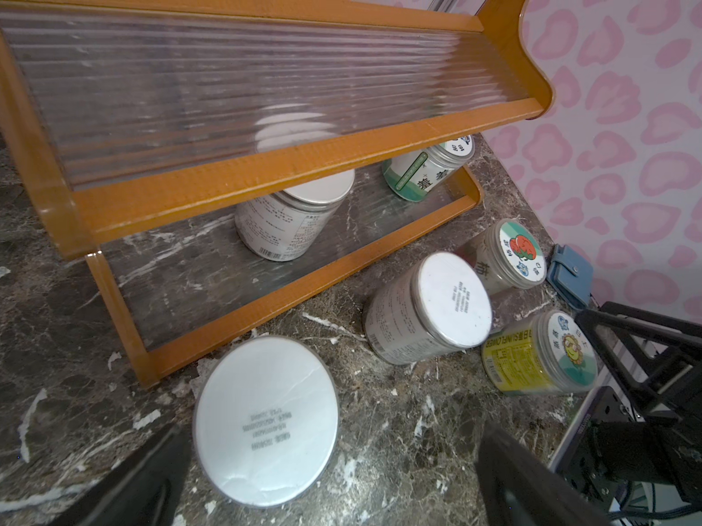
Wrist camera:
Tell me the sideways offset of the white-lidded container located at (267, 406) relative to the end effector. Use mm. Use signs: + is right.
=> -37
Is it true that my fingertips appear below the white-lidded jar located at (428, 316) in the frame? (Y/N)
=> Y
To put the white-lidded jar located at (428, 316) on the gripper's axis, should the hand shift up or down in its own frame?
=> down
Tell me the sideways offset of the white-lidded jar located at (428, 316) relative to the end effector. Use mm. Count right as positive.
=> 82
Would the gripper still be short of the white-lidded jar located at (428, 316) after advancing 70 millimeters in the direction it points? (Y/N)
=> Y
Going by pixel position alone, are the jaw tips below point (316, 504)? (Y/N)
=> N
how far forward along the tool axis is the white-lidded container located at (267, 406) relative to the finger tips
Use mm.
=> 60
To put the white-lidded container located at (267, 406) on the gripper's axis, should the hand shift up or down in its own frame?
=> down
